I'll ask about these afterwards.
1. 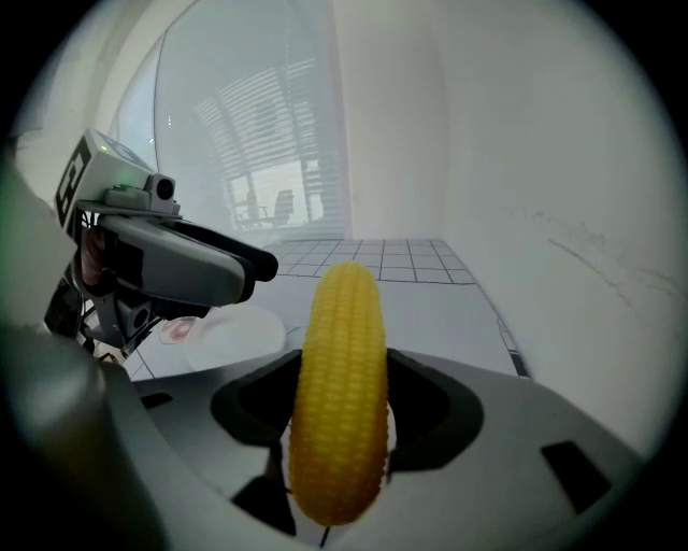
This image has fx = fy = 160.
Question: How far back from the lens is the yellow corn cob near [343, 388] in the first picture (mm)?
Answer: 67

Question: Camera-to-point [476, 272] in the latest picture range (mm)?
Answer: 253

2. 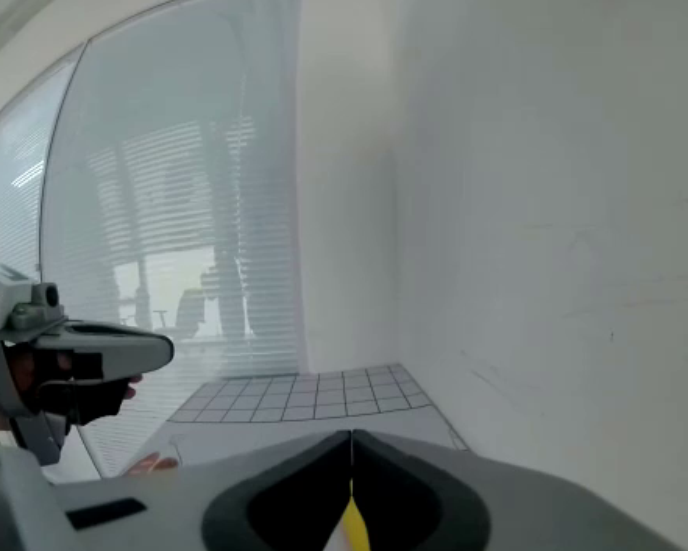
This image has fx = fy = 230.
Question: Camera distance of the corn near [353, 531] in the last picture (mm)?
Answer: 170

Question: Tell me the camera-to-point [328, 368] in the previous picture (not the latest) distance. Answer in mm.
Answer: 73

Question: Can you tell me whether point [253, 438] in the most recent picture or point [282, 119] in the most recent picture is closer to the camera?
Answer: point [253, 438] in the most recent picture

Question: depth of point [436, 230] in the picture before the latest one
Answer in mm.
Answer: 428

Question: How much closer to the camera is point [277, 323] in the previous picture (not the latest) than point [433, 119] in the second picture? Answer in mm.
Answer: 214

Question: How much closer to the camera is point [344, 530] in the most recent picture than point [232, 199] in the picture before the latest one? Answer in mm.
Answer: 371

